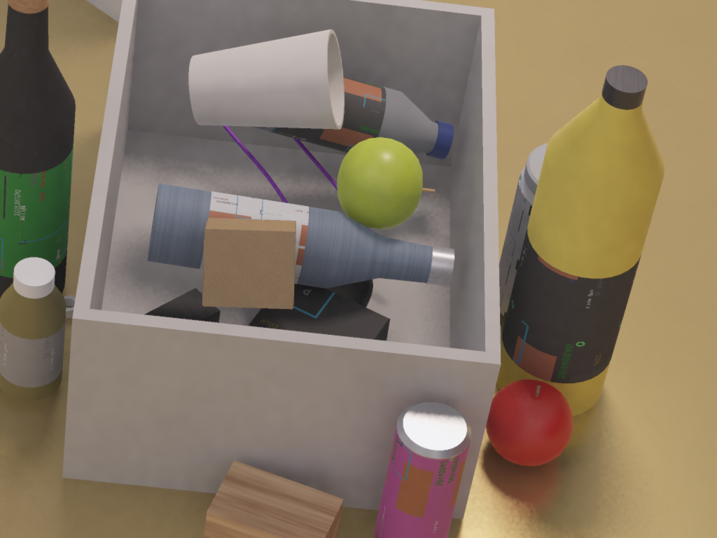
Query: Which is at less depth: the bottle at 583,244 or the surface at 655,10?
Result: The bottle at 583,244.
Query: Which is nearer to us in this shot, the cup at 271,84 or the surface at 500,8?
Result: The cup at 271,84.
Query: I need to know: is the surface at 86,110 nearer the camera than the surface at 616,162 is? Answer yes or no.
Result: No.
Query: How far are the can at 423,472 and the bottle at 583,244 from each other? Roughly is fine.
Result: 0.2 meters.
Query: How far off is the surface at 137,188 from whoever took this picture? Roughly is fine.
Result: 2.0 meters.
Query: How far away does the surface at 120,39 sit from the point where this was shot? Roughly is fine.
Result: 1.9 meters.
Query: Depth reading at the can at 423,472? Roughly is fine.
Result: 1.7 meters.
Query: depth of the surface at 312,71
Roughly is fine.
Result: 1.9 meters.
